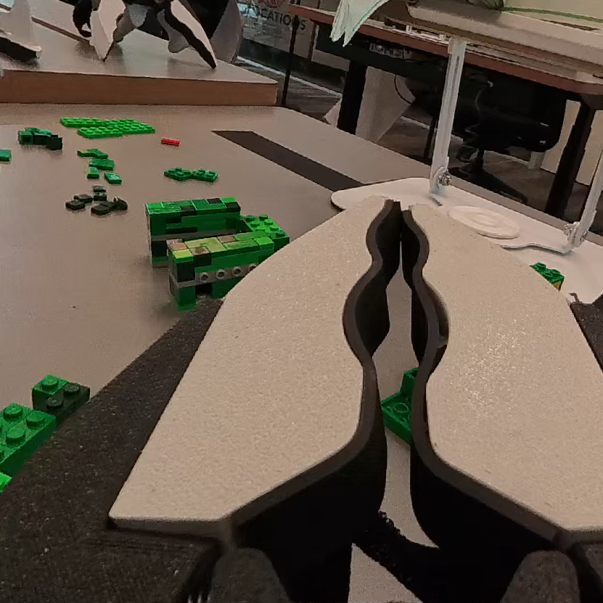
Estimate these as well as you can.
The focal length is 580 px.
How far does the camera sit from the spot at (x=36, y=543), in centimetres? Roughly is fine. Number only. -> 7
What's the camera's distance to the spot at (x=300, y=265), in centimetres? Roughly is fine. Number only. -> 10
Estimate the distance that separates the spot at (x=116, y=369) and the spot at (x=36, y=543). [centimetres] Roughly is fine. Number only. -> 20
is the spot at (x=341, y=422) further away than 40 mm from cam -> yes
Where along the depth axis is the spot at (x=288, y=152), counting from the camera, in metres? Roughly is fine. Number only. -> 0.59
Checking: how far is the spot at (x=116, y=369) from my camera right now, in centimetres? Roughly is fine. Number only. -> 26
